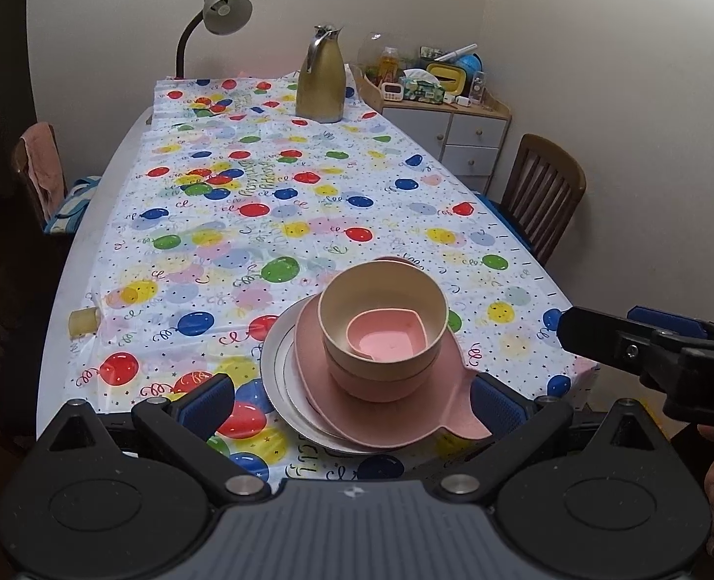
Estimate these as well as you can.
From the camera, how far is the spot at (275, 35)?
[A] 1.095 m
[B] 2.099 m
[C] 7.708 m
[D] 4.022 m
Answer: [A]
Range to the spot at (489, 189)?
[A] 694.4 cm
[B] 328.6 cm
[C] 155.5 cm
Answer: [C]
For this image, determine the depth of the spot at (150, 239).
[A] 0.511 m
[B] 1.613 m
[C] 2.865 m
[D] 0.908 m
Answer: [A]
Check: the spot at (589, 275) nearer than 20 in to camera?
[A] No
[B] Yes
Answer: [A]
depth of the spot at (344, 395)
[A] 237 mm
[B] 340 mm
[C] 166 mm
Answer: [B]
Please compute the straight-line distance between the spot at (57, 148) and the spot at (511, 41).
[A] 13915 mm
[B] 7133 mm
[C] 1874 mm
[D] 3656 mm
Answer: [C]
